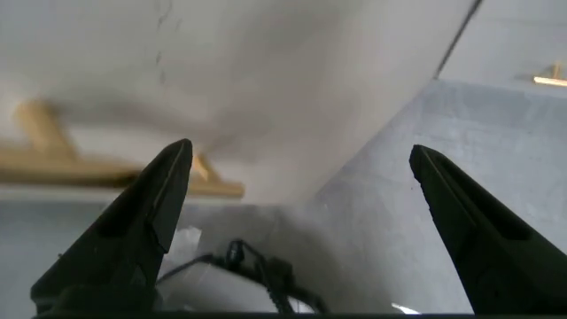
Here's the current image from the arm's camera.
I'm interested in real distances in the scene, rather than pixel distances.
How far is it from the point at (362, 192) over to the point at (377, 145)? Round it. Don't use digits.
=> Thirteen centimetres.
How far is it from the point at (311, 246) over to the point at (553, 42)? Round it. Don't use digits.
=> Sixty-two centimetres.
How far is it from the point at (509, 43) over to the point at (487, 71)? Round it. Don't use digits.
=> Nine centimetres.
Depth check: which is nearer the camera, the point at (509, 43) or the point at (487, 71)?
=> The point at (509, 43).
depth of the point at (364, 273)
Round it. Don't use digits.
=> Seventy-three centimetres.
